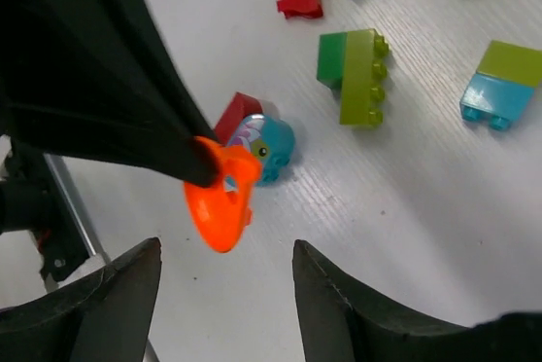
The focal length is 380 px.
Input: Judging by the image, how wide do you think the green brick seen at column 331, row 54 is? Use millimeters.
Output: roughly 18 millimeters
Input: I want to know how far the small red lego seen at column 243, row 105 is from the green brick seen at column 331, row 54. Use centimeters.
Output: The distance is about 7.7 centimeters.
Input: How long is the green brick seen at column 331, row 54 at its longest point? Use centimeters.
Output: Best guess, 3.5 centimeters.
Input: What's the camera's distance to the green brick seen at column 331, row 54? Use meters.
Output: Depth: 0.265 meters.
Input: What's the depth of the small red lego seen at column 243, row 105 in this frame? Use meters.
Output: Roughly 0.304 meters from the viewpoint.
